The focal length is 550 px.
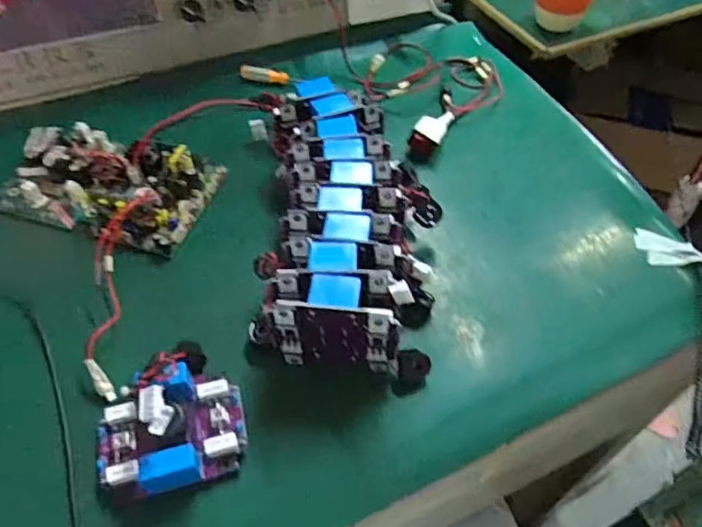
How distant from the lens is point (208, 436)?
0.42 m

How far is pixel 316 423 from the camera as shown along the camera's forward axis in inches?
16.58

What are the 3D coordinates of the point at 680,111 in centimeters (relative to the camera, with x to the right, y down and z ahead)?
(87.3, -40.2, 141.2)

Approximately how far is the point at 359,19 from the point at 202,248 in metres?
0.37

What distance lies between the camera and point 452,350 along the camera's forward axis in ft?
1.60

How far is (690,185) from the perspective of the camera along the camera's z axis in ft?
3.63

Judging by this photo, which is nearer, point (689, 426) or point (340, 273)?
point (340, 273)

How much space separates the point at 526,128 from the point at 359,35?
0.25 m

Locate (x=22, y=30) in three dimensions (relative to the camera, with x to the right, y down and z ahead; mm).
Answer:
(-342, -244, 605)

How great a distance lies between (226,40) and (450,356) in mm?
465

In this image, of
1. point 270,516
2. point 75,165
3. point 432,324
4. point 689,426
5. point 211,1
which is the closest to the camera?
point 270,516

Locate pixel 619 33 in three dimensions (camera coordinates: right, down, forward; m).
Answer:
(0.448, -0.383, 0.895)

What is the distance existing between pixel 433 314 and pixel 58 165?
394 millimetres

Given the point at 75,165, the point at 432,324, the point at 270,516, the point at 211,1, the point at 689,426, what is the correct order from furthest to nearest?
the point at 689,426, the point at 211,1, the point at 75,165, the point at 432,324, the point at 270,516

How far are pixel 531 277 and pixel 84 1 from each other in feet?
1.79

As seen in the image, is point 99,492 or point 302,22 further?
point 302,22

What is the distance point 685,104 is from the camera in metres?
1.40

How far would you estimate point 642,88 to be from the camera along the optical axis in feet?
4.94

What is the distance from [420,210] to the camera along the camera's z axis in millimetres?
524

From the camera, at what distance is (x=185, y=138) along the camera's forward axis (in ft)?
2.25

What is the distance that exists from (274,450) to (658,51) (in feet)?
4.97

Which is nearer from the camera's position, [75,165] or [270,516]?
[270,516]

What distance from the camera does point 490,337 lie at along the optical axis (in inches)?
19.34
